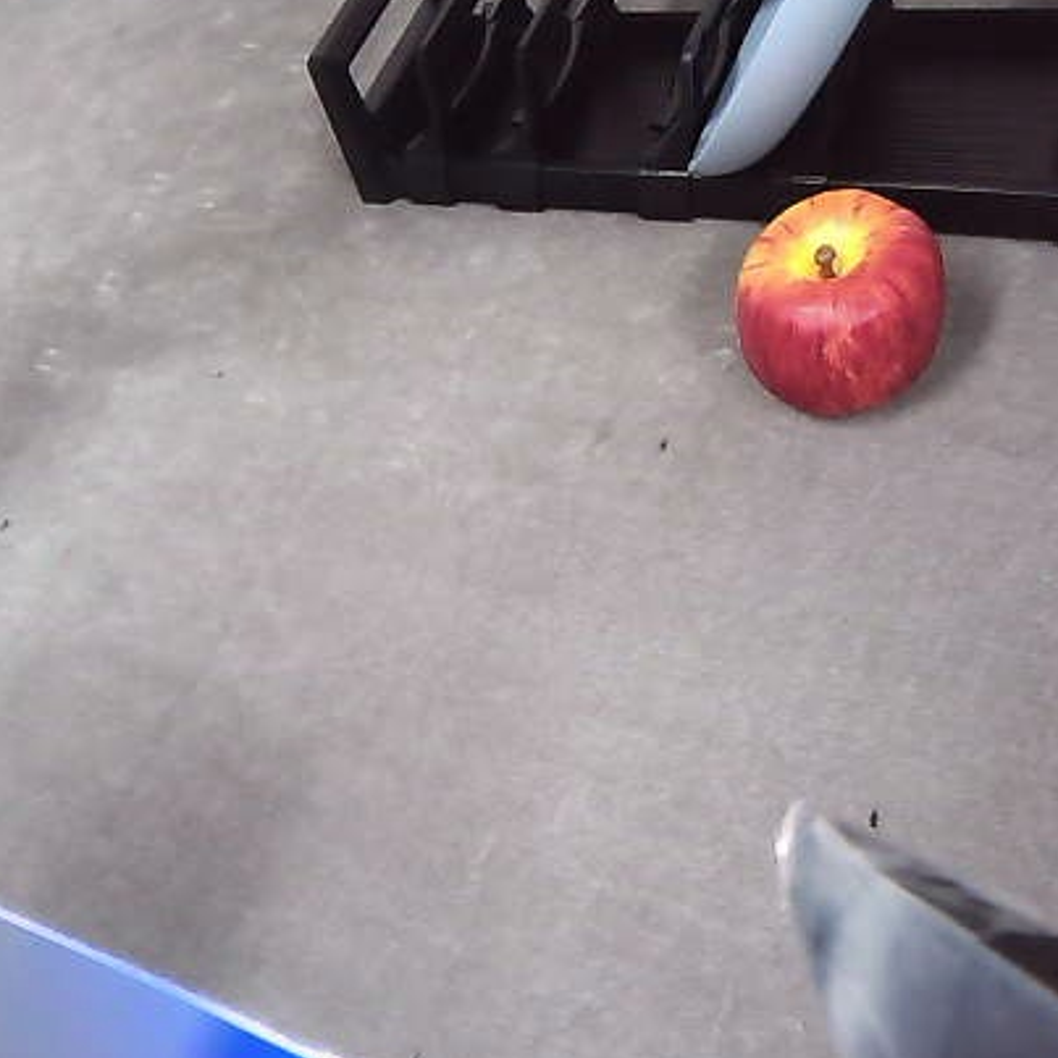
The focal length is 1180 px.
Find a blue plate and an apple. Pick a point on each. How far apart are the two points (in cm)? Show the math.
Blue plate: pixel (786, 72), depth ≈ 39.7 cm
Apple: pixel (838, 297), depth ≈ 39.1 cm
Difference in the image plane ≈ 7.8 cm
Depth difference = 39.7 - 39.1 = 0.6 cm
Straight-line distance = sqrt(difference in the image plane^2 + depth difference^2) = sqrt(7.8^2 + 0.6^2) = 7.8 cm
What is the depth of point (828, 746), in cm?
38.2
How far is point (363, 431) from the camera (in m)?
0.510
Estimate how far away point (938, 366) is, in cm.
43.8
